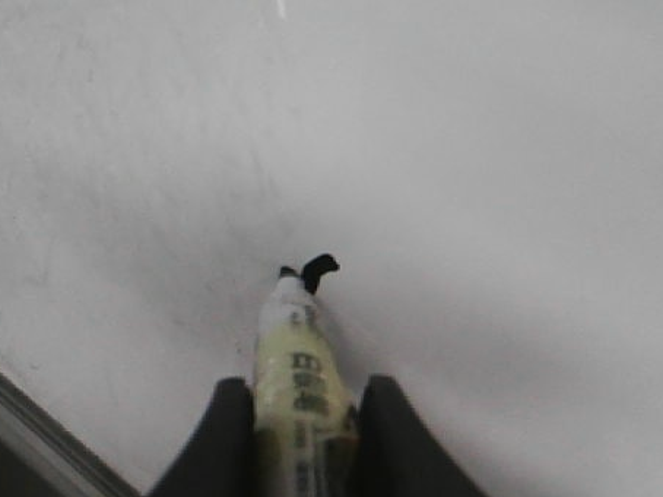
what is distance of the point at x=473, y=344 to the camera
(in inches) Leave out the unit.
6.6
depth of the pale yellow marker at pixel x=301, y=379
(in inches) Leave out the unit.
4.2
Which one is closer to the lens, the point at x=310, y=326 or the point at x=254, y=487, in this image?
point at x=254, y=487
